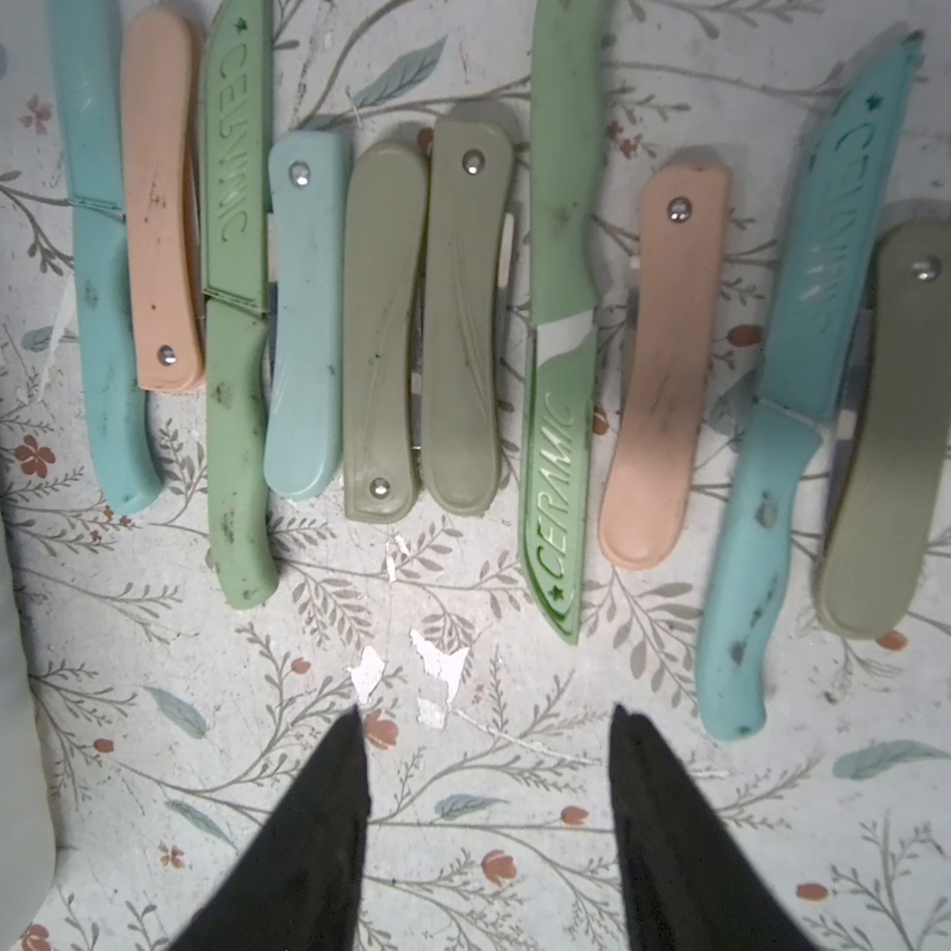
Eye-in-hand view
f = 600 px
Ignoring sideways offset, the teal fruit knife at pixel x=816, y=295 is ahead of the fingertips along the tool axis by 0.084 m.
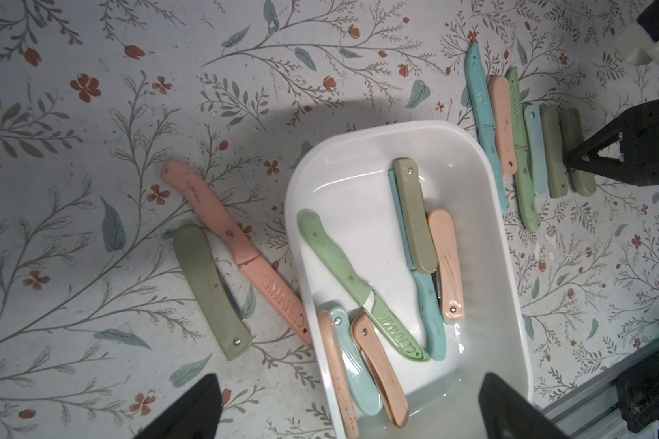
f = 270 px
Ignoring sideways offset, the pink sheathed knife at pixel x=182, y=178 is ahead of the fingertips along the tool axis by 0.123 m.
